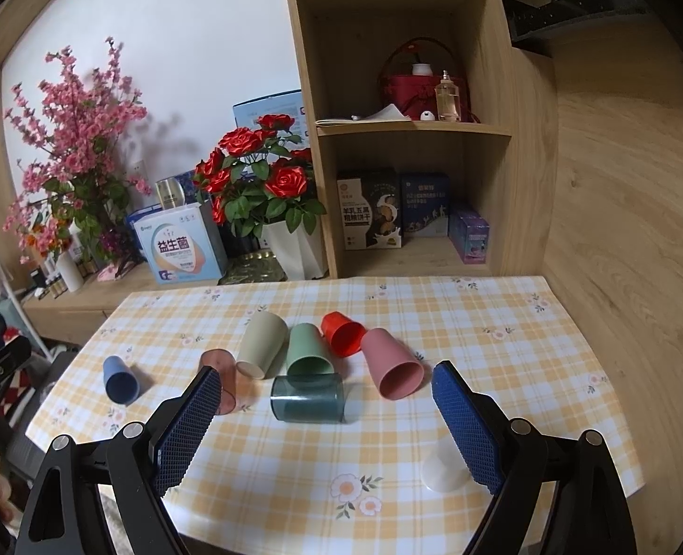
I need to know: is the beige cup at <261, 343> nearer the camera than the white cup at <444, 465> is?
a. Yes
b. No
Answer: b. No
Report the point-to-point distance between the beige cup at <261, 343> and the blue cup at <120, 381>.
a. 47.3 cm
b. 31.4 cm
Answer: b. 31.4 cm
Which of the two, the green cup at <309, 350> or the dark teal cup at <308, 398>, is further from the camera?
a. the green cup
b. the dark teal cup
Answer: a. the green cup
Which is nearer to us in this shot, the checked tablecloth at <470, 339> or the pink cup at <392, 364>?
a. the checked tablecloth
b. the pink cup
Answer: b. the pink cup
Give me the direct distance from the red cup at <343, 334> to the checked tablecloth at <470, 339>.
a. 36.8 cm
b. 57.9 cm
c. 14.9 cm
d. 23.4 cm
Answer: d. 23.4 cm
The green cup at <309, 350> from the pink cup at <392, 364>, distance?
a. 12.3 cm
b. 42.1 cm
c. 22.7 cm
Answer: a. 12.3 cm
